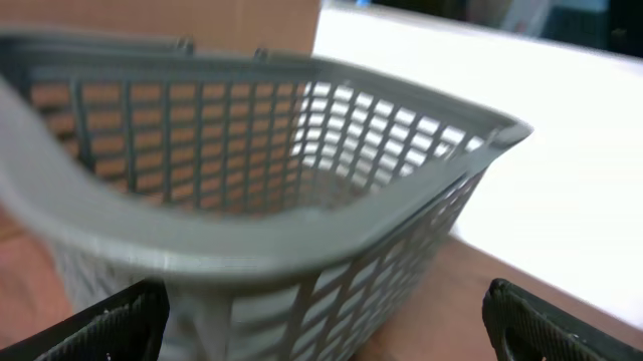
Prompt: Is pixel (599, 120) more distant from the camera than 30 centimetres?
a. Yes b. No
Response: a

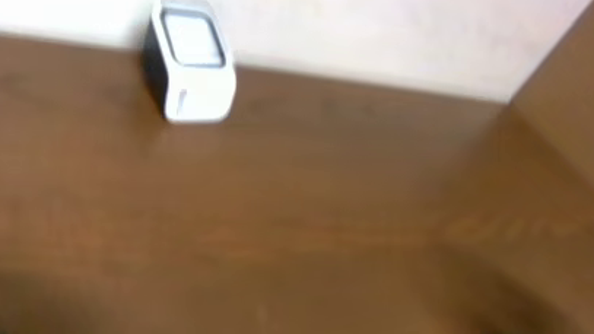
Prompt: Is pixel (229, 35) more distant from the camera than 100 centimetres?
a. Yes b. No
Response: b

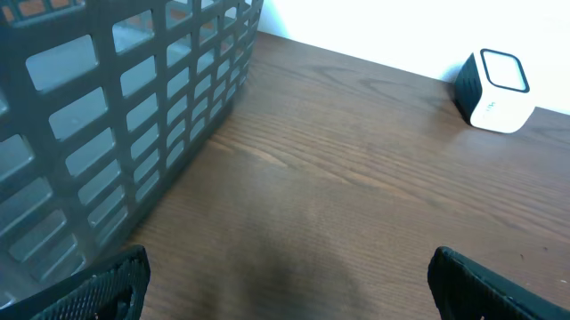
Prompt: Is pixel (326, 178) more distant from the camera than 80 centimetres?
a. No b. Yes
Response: a

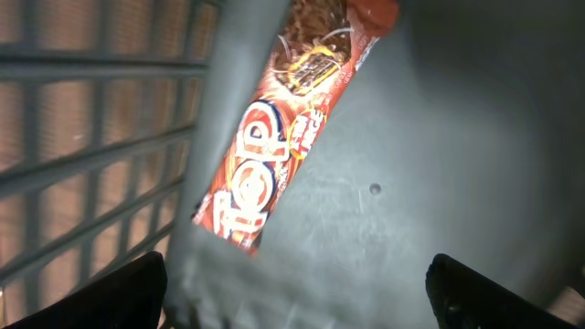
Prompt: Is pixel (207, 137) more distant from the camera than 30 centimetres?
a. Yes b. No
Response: b

